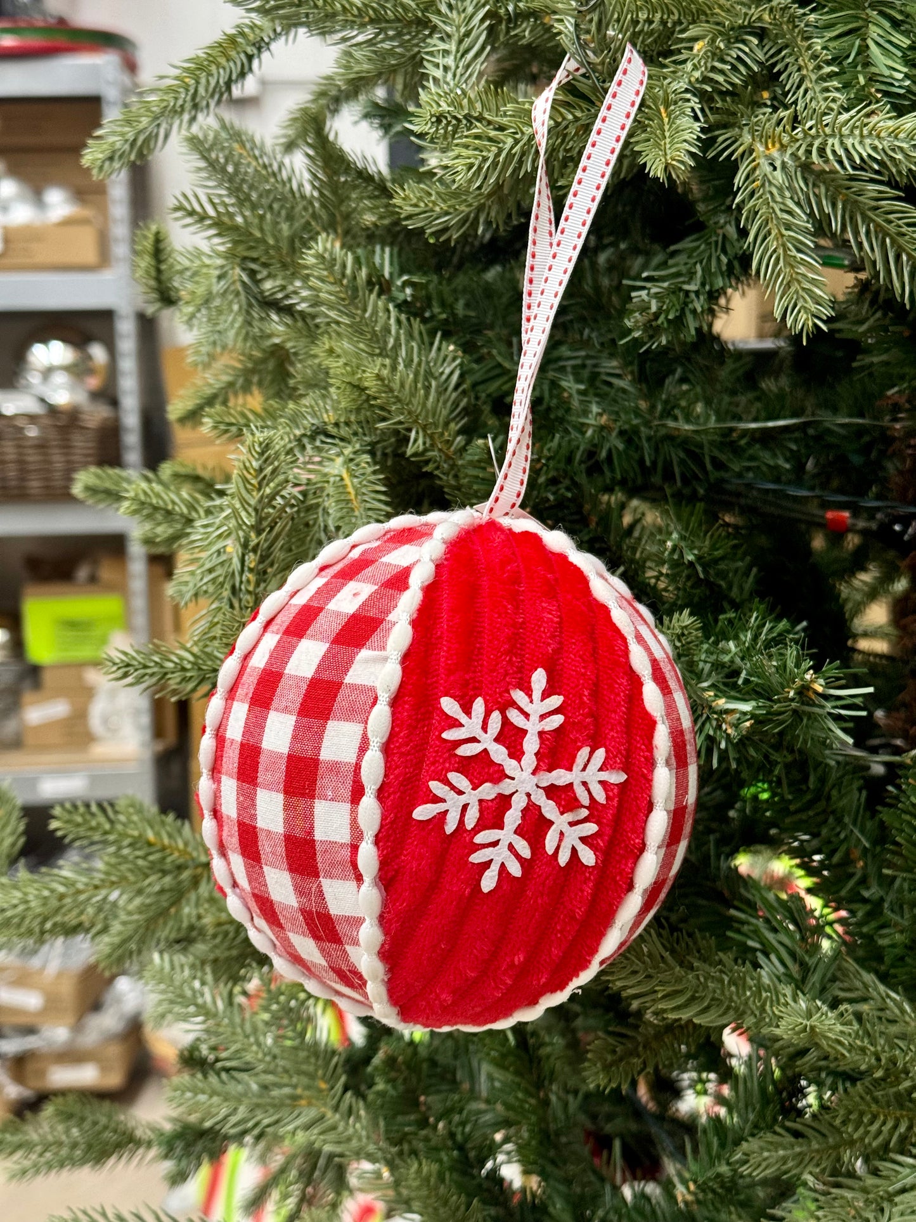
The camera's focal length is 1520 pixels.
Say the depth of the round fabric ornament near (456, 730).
The depth is 288 mm.

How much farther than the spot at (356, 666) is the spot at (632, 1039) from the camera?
It's 77 mm deeper.

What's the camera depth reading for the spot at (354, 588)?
The camera is 303 mm from the spot at (354, 588).

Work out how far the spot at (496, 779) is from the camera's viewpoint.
About 288 mm from the camera.

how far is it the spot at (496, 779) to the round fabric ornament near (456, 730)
Somewhere around 12 mm.

